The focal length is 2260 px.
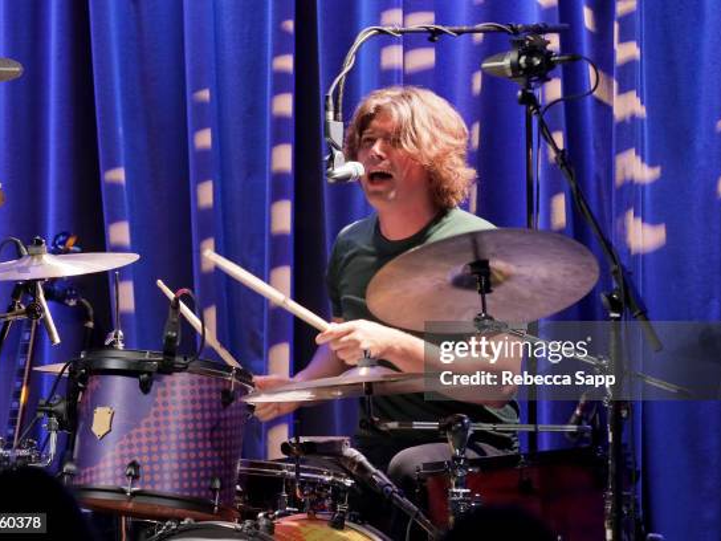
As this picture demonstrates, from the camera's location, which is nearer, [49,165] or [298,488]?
[298,488]

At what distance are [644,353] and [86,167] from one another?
2.10m

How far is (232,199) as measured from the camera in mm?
7299

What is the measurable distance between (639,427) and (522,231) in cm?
227

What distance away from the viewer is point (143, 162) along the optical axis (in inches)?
294

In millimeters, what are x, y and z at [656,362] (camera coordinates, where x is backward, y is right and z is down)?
(-6492, 852, 265)

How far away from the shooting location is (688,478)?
21.1ft

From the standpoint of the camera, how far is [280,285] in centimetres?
710

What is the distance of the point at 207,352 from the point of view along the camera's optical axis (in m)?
7.29

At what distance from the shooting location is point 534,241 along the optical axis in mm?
4498

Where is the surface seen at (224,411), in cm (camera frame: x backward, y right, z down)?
(-527, -32, 33)

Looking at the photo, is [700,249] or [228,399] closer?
[228,399]

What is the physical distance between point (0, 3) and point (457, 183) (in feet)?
6.17

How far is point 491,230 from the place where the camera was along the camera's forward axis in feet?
14.4

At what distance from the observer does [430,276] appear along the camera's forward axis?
4766 mm

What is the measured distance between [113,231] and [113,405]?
86.0 inches

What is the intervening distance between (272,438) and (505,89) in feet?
4.35

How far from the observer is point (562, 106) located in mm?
6835

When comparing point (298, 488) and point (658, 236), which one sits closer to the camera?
point (298, 488)

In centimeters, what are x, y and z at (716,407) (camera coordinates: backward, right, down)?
(-644, 102, 39)

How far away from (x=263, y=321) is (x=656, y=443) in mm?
1362
